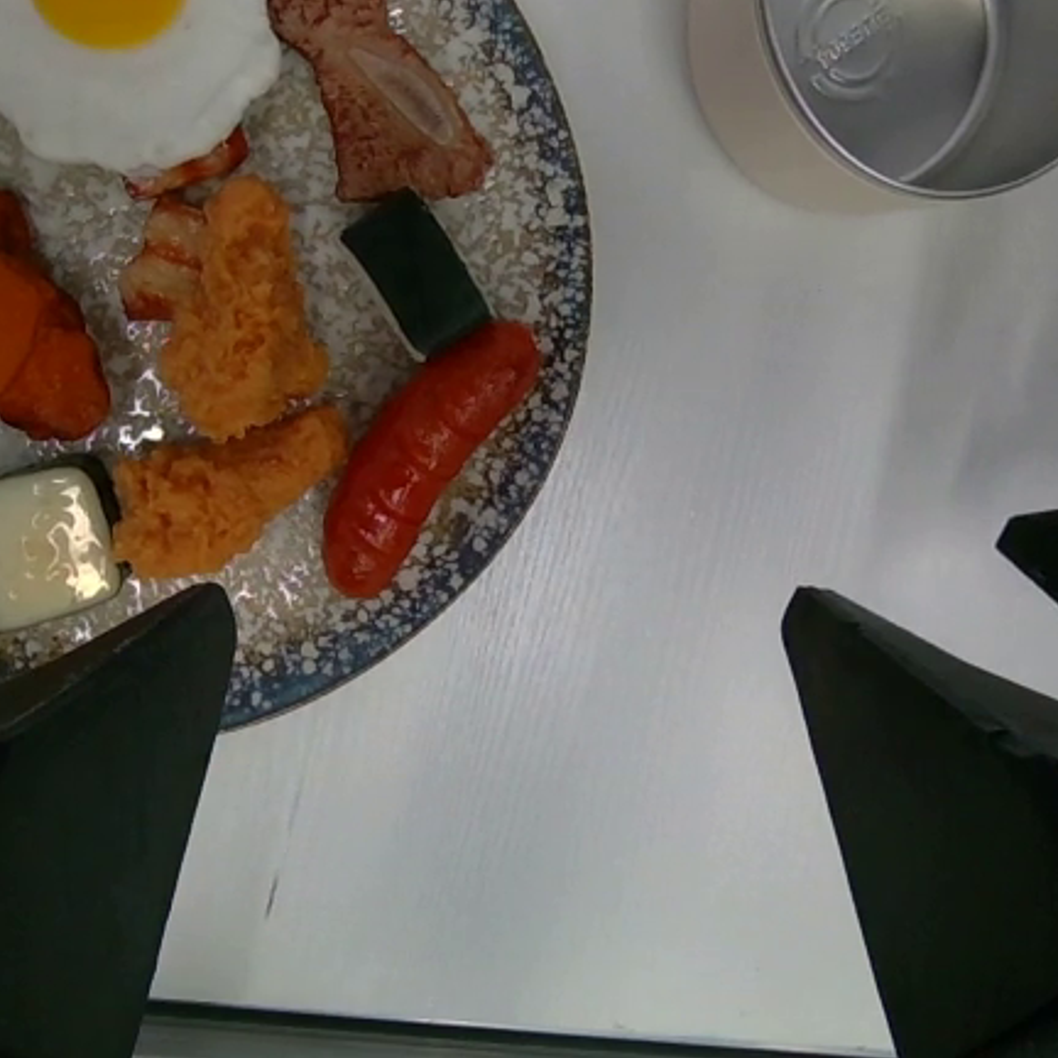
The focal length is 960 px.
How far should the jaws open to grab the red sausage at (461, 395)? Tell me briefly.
27 millimeters or so.
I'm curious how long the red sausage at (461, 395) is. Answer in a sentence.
It's 90 millimeters long.
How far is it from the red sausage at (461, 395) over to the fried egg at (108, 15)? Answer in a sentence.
The distance is about 133 millimeters.
